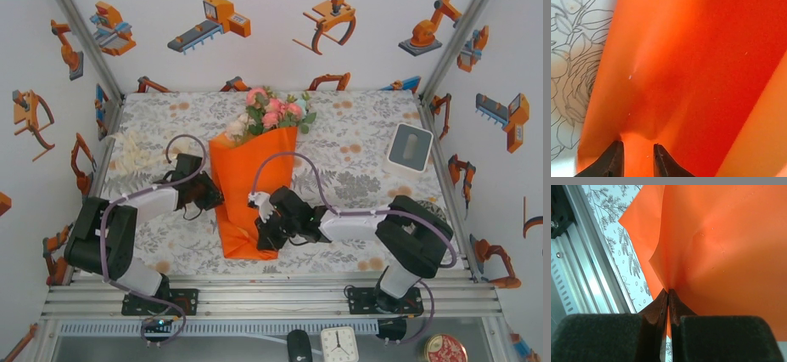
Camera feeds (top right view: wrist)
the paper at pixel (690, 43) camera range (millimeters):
137
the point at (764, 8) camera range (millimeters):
143
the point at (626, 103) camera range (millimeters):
133
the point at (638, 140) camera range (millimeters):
146
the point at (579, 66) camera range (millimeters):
113
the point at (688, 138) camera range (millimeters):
160
